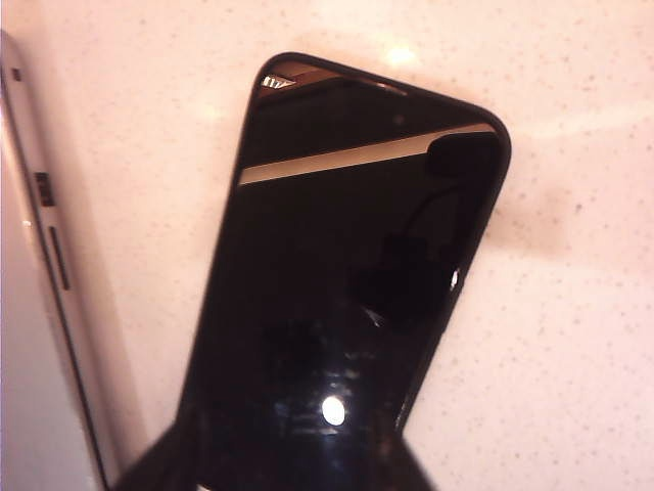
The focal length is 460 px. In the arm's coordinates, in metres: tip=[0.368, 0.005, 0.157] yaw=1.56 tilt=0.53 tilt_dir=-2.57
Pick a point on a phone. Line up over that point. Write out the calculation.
Phone: pixel (369, 176)
Where the gripper would land: (364, 339)
Offset right in the image ≈ 0.001 m
Offset up in the image ≈ 0.052 m
Image right, in the arm's axes = (cos(yaw), sin(yaw)) = (cos(1.56), sin(1.56)) = (0.011, 1.000)
Image up, in the arm's axes = (-sin(yaw), cos(yaw)) = (-1.000, 0.011)
Move = offset right · image right + offset up · image up = 0.001 · (0.011, 1.000) + 0.052 · (-1.000, 0.011) = (-0.052, 0.002) m
Target = tip + move = (0.368, 0.005) + (-0.052, 0.002) = (0.316, 0.007) m
Length of the move = √((-0.052)² + 0.002²) = 0.052 m
Already lined up (within 0.02 m)? 0.052 ≥ 0.02, so no
